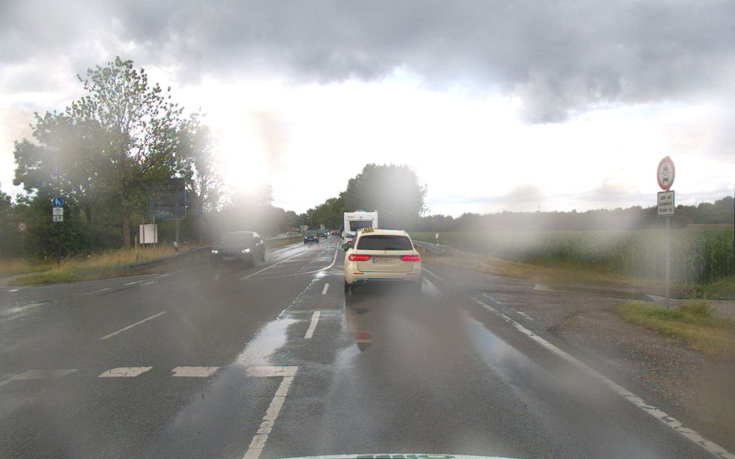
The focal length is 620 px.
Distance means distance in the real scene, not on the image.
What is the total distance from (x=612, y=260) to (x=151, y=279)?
59.8 feet

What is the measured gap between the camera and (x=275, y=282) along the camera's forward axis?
18011 mm

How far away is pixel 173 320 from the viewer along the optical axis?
1049cm

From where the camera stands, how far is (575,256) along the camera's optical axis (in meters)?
29.7

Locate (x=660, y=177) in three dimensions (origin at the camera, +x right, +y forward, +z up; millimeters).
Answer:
(5535, 11899, 884)

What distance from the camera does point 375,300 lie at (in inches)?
525

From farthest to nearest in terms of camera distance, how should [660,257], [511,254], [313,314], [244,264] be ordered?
[511,254] > [244,264] > [660,257] > [313,314]

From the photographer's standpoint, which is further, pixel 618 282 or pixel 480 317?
pixel 618 282

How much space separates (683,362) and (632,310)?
4.57 meters

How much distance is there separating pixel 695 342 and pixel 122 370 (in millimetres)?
7543

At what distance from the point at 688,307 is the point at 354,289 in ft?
23.5

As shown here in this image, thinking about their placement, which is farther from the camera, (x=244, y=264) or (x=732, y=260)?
(x=244, y=264)

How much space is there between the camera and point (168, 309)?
39.2 ft

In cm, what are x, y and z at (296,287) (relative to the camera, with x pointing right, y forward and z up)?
(-196, 1581, -151)

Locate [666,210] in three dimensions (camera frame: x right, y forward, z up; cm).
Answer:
(558, 1179, 29)

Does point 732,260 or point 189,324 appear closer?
point 189,324

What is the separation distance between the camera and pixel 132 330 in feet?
30.9

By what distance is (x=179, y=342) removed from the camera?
8.34m

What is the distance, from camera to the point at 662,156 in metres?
11.6

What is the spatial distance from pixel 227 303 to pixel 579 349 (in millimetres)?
7225

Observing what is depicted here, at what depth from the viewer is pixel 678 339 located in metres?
9.05

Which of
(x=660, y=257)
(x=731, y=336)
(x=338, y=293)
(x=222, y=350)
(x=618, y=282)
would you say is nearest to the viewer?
(x=222, y=350)

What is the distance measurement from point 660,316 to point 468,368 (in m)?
6.06
